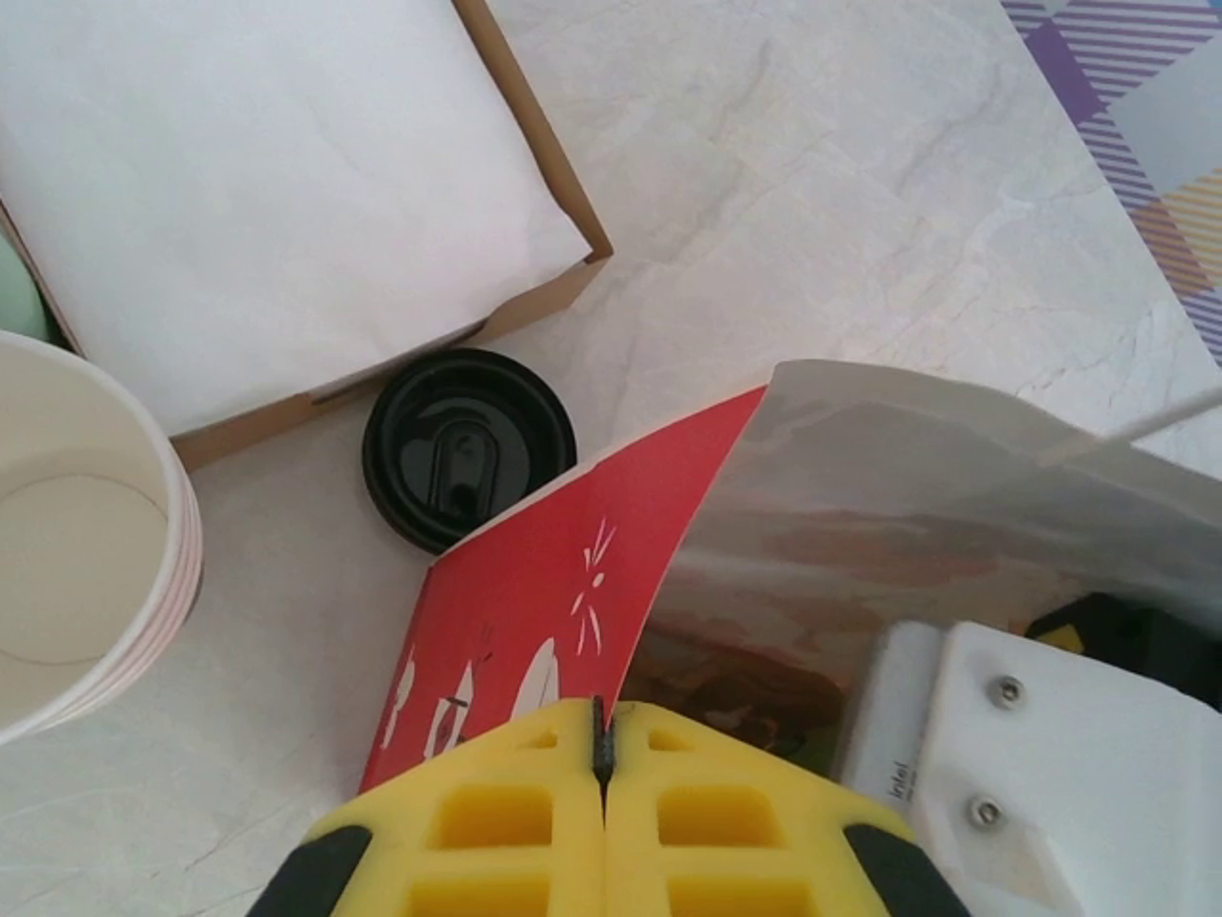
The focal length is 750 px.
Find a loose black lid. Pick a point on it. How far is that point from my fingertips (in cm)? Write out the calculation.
Where the fingertips would meet: pixel (606, 744), depth ≈ 9.3 cm
Loose black lid: pixel (468, 446), depth ≈ 32.6 cm
Forward = object depth - fingertip depth = 32.6 - 9.3 = 23.3 cm
Right of the fingertips ≈ -5.8 cm
Down from the fingertips ≈ -4.2 cm
Total distance = √(forward² + right² + down²) = √(23.3² + (-5.8)² + (-4.2)²) = 24.4 cm
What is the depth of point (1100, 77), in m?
0.613
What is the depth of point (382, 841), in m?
0.061
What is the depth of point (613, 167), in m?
0.411
